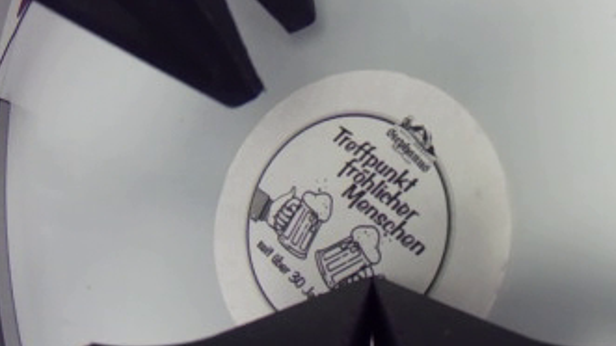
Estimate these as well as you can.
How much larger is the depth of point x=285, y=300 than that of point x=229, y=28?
Compared with point x=229, y=28, point x=285, y=300 is farther from the lens by 42 millimetres.
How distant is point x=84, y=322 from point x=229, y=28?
The distance of point x=229, y=28 from point x=84, y=322 is about 187 millimetres.
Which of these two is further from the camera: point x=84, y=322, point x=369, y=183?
Of point x=84, y=322 and point x=369, y=183, the more distant from the viewpoint is point x=84, y=322.
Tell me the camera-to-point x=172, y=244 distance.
The estimated depth of point x=172, y=244 from the camera is 166 millimetres.
